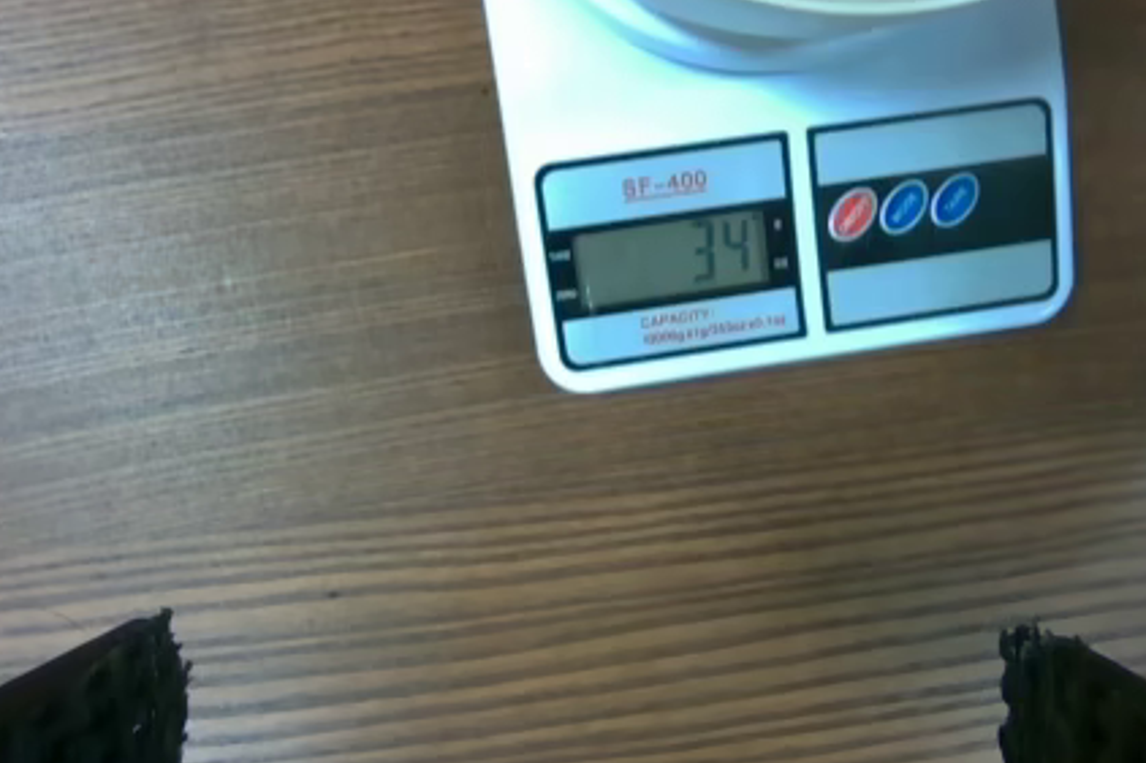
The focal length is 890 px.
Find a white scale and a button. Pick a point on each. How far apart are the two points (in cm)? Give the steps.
White scale: at (807, 213), depth: about 23.7 cm
Button: at (957, 194), depth: about 23.9 cm
Offset in the image plane: about 4.2 cm
Depth offset = 23.9 - 23.7 = 0.2 cm
Distance = sqrt(offset in the image plane^2 + depth offset^2) = sqrt(4.2^2 + 0.2^2) = 4.2 cm
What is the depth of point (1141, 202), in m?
0.263
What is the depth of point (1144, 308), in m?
0.265
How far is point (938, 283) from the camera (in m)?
0.243
